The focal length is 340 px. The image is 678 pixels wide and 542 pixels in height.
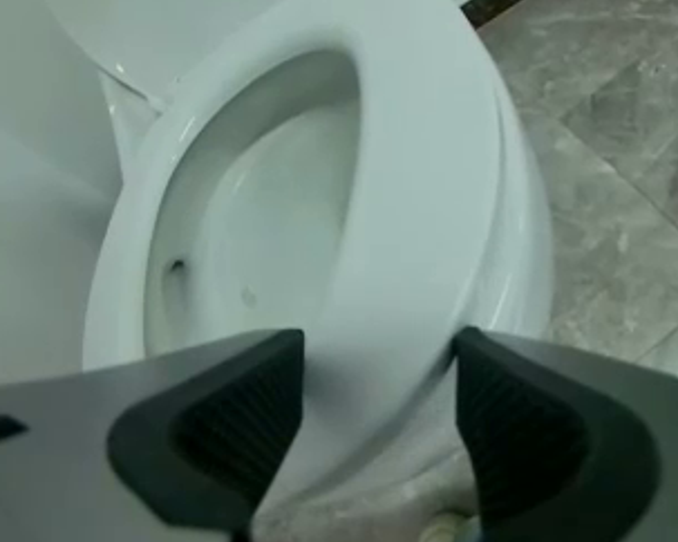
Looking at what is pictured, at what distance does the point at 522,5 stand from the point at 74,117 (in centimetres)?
118.7

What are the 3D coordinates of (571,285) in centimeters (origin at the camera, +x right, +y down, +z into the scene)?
(34.5, 4.0, 45.2)

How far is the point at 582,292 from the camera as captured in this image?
1.442 feet

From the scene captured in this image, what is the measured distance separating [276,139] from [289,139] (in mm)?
17

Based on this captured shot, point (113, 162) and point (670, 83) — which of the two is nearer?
point (670, 83)

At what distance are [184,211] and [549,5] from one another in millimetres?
942

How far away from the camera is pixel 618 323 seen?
402mm

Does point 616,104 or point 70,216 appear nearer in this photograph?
point 616,104

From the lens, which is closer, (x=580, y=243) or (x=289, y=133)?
(x=289, y=133)

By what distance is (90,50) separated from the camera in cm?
31.3

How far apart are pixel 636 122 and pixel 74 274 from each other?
1.209 metres

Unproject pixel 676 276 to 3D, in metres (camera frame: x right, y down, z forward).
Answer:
(0.474, 0.046, 0.360)

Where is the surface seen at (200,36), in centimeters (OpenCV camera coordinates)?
(-17.3, -25.9, 31.8)

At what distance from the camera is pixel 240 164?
0.388 metres

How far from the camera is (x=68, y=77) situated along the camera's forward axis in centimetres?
56.9

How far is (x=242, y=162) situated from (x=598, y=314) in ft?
1.738

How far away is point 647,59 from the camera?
0.414 metres

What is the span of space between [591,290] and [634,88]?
1.332 ft

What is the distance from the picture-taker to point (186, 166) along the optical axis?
33.0cm

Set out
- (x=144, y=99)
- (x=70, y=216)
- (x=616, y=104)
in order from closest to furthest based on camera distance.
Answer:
(x=144, y=99), (x=616, y=104), (x=70, y=216)

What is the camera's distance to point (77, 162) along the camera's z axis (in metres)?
0.744

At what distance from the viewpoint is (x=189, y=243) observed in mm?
354

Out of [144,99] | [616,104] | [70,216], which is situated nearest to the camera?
[144,99]
